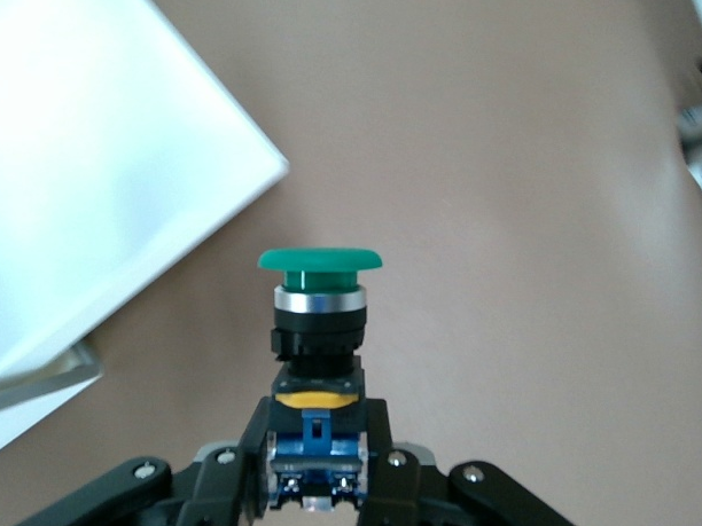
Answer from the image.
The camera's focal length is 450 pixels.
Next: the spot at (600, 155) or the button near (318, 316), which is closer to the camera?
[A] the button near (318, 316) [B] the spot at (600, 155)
A
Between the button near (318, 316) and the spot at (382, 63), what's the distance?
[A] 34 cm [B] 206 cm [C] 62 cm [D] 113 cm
A
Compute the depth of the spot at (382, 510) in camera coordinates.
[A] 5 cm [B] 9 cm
B
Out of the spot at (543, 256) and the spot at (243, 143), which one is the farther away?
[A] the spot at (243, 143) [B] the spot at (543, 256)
B
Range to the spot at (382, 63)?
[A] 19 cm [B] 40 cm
B
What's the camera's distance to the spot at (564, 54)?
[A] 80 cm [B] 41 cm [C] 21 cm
B
